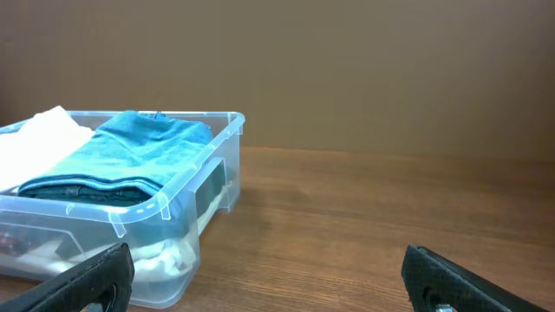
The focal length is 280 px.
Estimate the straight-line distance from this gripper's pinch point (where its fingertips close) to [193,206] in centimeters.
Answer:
22.6

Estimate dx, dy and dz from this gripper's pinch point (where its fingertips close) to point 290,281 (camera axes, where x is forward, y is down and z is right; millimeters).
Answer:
(220, 107, 17)

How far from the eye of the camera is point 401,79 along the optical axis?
532mm

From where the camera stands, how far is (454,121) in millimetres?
543

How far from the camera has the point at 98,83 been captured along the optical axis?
2.267 ft

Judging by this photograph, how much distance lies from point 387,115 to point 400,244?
0.296 metres

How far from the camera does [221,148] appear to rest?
1.232ft

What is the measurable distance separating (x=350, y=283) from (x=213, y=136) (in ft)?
0.969

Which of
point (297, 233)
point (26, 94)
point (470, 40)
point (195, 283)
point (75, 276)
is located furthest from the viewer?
point (26, 94)

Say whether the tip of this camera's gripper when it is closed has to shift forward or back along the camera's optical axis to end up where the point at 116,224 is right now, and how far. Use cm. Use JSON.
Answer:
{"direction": "forward", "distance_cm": 12.7}

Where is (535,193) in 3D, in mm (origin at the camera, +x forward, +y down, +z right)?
(436, 61, 407)

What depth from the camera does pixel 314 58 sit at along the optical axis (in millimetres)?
549

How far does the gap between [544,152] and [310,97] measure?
45.6cm

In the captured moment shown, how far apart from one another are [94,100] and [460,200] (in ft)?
2.728

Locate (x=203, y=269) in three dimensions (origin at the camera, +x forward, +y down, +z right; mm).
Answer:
(337, 137, -86)

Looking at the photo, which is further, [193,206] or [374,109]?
[374,109]

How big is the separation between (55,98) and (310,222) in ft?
2.504

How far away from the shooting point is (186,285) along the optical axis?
308 millimetres

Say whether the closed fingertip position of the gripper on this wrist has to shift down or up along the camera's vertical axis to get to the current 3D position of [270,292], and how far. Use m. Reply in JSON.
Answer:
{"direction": "down", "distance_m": 0.113}

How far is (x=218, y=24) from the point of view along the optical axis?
55.7 centimetres

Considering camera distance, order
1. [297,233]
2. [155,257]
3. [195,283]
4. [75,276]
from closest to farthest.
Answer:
[75,276] < [155,257] < [195,283] < [297,233]

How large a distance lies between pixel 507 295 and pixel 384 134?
0.557 metres

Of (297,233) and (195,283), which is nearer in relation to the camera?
(195,283)

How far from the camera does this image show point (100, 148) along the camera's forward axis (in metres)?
0.390

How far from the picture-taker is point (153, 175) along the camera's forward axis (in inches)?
12.53

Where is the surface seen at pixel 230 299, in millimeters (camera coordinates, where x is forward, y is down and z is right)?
(297, 153, -47)

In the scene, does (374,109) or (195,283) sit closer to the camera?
(195,283)
